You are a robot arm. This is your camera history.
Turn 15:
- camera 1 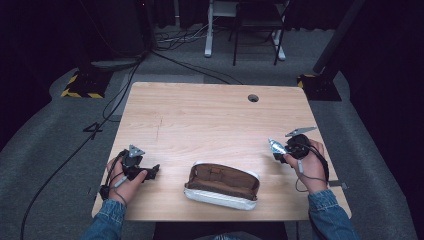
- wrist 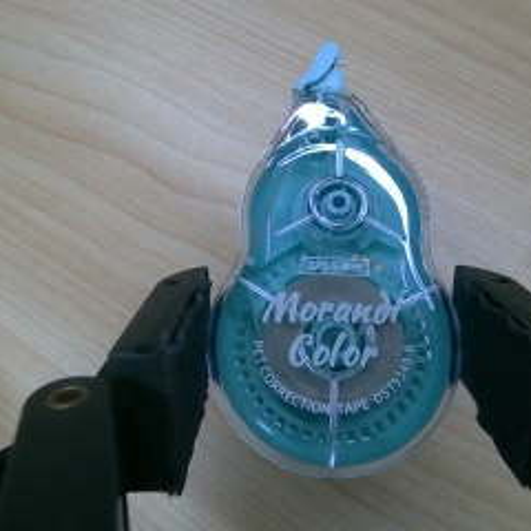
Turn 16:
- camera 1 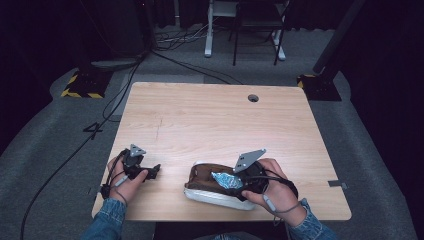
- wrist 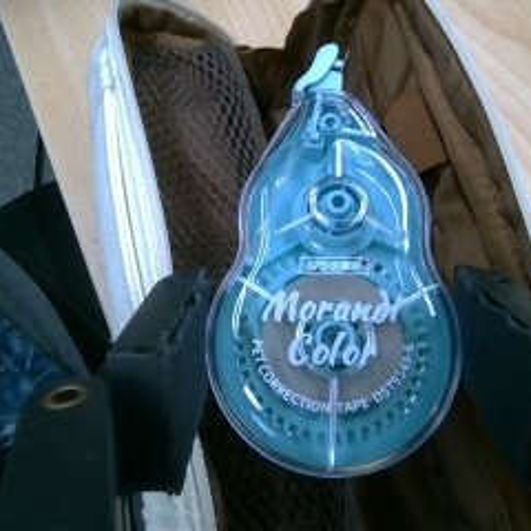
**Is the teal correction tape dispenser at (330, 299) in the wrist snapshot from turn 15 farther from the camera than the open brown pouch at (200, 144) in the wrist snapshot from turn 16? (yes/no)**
No.

